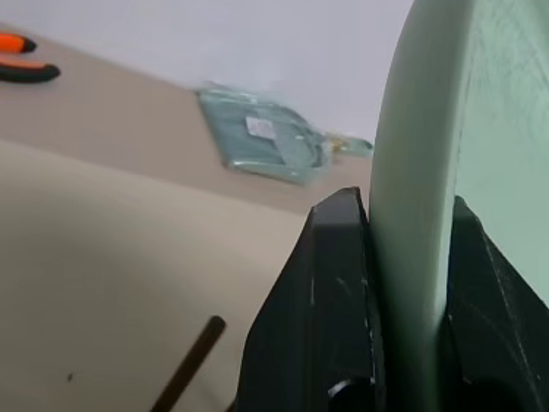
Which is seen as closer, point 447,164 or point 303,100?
point 447,164

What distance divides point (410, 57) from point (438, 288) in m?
0.03

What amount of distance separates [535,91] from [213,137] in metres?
0.42

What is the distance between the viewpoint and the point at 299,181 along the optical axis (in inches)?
23.21

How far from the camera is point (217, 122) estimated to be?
0.58 metres

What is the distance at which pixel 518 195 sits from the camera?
17.1 cm

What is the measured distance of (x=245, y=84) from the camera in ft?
2.11

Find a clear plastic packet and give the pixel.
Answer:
(262, 135)

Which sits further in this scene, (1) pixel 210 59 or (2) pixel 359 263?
(1) pixel 210 59

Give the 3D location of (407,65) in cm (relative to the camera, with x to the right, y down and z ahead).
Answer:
(1.9, -2.0, 7.9)

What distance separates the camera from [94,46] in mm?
559

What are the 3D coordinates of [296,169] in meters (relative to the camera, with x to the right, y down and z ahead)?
(0.023, -0.037, 0.577)

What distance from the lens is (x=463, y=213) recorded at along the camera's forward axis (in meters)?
0.08

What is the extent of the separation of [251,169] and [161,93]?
0.13 meters

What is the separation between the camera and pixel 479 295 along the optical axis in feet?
0.21

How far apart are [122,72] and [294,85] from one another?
0.643ft

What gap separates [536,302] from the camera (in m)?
0.07
